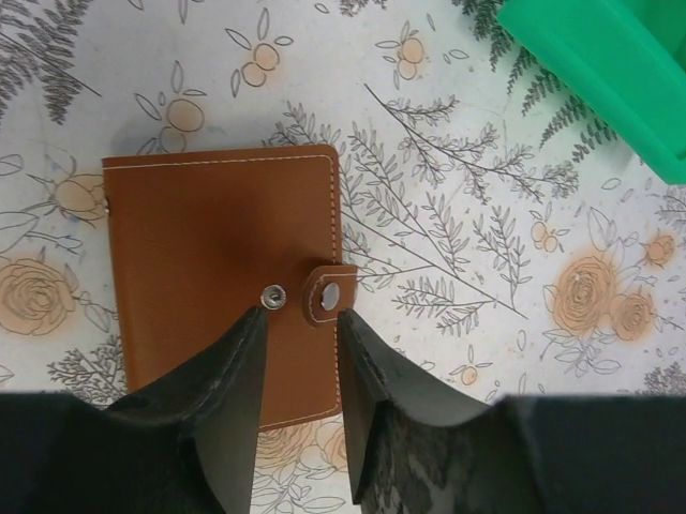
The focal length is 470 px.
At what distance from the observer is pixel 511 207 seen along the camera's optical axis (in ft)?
0.729

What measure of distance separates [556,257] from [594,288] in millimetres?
33

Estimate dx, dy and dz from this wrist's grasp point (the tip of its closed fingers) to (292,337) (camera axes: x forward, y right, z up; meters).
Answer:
(0.020, -0.005, -0.010)

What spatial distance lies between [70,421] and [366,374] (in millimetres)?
65

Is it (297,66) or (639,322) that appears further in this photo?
(639,322)

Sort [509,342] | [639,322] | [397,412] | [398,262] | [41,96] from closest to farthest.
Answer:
1. [397,412]
2. [41,96]
3. [398,262]
4. [509,342]
5. [639,322]

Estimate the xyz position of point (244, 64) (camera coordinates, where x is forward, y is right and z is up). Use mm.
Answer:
(165, -36, 69)

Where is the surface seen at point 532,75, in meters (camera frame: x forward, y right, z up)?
(0.215, 0.084, 0.081)

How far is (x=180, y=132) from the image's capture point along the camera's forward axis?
0.160 m

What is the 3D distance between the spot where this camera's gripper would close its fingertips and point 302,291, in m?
0.016

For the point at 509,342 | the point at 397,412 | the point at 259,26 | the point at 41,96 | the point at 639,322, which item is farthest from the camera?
the point at 639,322

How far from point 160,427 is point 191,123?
0.140 meters

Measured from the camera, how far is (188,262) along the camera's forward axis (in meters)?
0.151

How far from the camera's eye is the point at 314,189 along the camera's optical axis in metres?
0.159

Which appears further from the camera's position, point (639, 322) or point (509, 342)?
point (639, 322)

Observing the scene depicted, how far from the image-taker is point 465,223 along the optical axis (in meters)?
0.214

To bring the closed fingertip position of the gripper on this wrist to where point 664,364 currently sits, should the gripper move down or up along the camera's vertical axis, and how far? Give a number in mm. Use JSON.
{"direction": "down", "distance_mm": 43}

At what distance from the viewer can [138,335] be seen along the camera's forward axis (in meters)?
0.152

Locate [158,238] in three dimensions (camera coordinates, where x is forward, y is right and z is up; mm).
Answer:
(147, -61, 6)

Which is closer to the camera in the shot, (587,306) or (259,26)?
(259,26)

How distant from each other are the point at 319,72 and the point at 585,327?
0.191 meters

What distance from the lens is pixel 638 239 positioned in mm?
259

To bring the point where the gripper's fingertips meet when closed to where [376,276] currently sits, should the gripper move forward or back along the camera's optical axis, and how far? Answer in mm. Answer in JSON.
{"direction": "forward", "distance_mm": 52}

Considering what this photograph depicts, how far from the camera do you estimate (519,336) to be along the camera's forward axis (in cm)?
23.8

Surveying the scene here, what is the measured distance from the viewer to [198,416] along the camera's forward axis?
63 mm

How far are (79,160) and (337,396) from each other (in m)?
0.126

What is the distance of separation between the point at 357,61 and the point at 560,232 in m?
0.132
